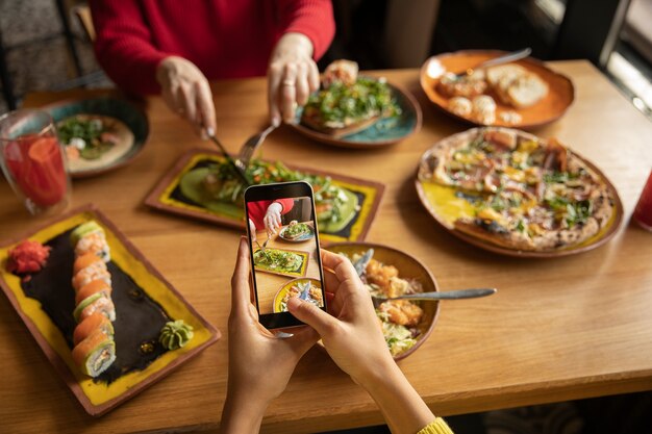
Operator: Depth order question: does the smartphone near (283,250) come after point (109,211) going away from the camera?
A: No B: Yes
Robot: A
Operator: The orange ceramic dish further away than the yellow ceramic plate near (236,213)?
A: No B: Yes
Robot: B
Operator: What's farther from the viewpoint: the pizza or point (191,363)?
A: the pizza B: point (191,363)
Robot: A
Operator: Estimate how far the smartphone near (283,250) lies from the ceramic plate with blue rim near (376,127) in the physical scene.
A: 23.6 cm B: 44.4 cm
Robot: B
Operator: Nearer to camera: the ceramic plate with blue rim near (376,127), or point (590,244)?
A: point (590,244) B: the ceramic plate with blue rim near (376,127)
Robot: A
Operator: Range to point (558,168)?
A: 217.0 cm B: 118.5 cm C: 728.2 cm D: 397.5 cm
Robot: B
